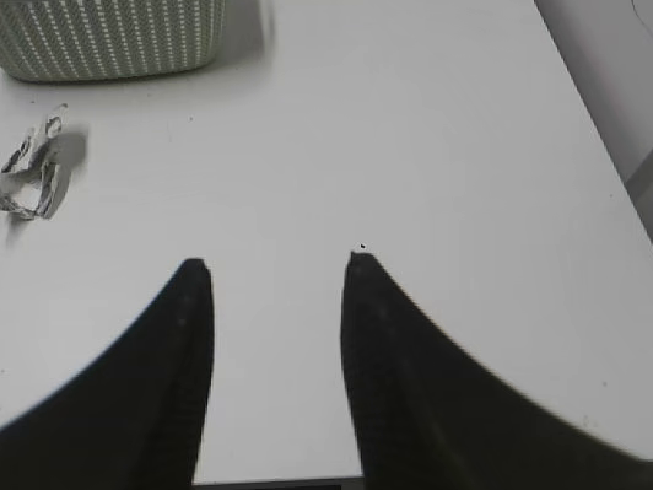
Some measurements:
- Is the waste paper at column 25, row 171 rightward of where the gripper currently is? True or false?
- false
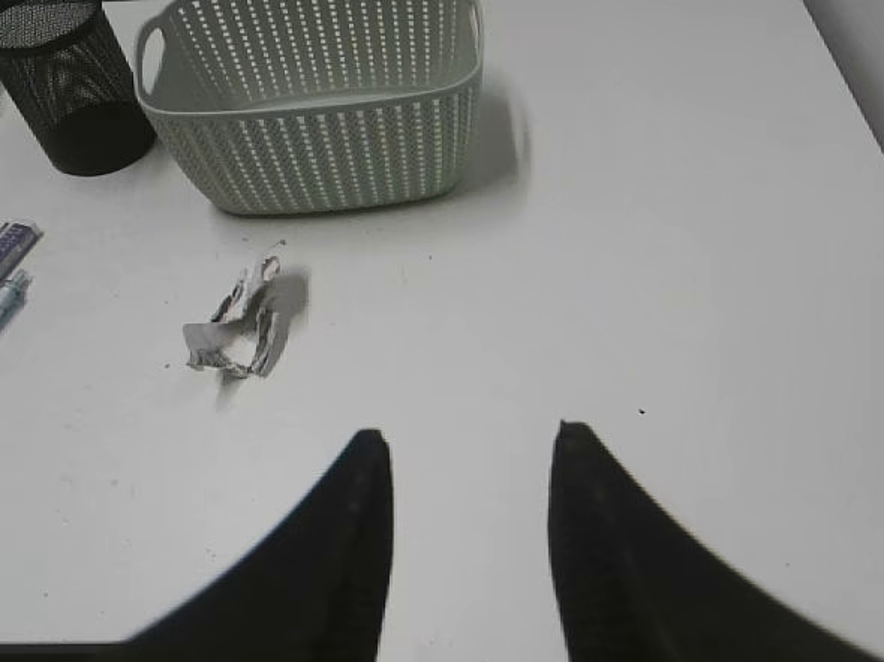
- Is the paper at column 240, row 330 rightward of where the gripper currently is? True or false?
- false
